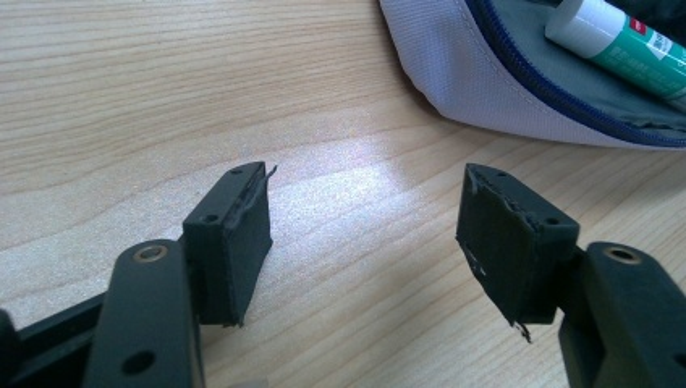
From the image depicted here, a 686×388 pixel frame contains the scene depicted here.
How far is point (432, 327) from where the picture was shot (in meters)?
0.111

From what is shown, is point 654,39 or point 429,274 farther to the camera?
point 654,39

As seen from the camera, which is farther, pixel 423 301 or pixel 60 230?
pixel 423 301

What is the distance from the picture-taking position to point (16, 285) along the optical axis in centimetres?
8.3

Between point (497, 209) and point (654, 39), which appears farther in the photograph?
point (654, 39)

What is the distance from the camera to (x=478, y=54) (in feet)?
0.388

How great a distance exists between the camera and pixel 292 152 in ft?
0.396

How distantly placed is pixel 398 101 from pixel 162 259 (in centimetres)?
11.3

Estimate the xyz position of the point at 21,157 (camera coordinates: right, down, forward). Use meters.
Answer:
(-0.087, -0.010, 0.094)

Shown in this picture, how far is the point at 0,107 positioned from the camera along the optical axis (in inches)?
3.84

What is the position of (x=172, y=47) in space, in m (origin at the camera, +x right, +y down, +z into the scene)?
(-0.060, -0.052, 0.123)

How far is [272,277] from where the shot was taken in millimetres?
102

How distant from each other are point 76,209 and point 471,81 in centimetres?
13.0

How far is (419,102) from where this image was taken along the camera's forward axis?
0.494 feet

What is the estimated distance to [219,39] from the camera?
131 millimetres

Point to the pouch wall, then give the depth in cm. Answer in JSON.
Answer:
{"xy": [453, 73], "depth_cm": 12.9}

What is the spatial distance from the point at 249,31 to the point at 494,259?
120 mm

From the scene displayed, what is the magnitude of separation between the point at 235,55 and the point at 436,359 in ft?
0.411
